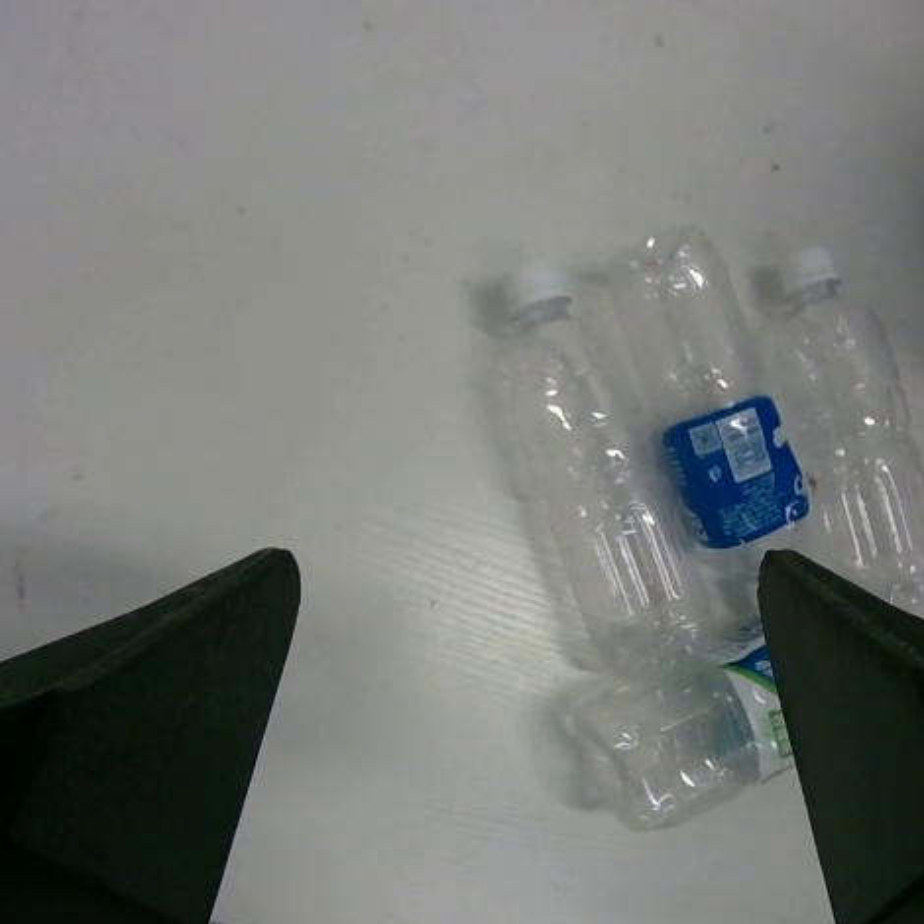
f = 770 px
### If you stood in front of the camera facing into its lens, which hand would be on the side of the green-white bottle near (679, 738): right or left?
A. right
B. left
B

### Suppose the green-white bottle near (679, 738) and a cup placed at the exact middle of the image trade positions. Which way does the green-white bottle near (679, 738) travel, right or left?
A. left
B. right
A

